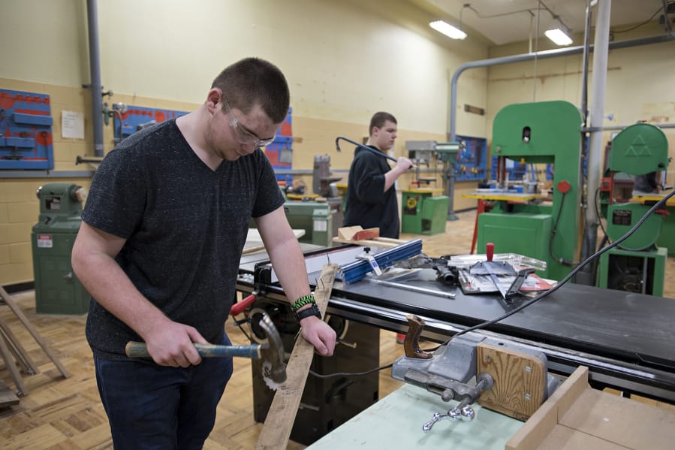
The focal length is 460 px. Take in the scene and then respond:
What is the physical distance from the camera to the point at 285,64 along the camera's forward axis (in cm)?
528

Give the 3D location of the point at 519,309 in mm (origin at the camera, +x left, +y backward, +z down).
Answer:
(-426, -1069, 198)

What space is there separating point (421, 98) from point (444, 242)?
3058mm

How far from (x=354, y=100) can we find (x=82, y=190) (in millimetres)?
4006

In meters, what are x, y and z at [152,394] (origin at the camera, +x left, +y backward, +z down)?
(0.39, -0.96, 0.36)

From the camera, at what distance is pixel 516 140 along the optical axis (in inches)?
123

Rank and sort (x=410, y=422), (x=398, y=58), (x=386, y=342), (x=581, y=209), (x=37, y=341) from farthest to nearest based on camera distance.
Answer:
(x=398, y=58), (x=581, y=209), (x=386, y=342), (x=37, y=341), (x=410, y=422)

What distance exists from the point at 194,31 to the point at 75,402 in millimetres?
3519

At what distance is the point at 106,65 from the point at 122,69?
12cm

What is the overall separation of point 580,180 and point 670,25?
5067 mm

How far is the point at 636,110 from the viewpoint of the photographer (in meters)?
7.66

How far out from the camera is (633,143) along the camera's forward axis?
283 centimetres

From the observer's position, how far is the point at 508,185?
3.71 metres

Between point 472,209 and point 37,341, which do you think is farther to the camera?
point 472,209

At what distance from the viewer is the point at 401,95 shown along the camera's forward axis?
7.25 meters

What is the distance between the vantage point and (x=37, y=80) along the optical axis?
343 centimetres

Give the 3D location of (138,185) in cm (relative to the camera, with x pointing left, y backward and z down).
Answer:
(38, -88, -8)

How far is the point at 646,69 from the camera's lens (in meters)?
7.55

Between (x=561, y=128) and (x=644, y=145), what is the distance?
478 millimetres

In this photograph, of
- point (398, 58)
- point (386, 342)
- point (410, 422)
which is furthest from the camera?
point (398, 58)

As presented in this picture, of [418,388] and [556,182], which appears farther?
[556,182]

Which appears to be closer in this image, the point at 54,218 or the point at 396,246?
the point at 396,246

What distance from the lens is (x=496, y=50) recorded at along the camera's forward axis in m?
9.56
